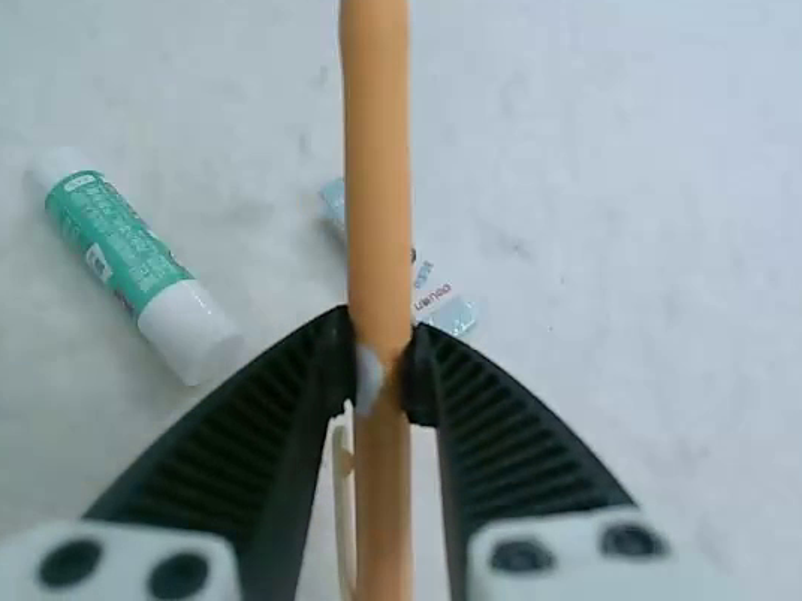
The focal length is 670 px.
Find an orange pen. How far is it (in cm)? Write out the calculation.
Location: (376, 109)
Edges: (348, 254), (412, 253)
Apparent span = √((412 − 348)² + (254 − 253)²) = 64 px
Real span ≈ 1.2 cm
Distance = focal length × real span ÷ apparent span = 670 × 1.2 ÷ 64 = 12.6 cm
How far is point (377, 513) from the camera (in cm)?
13.8
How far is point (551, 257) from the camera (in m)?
0.209
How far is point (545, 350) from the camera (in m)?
0.195
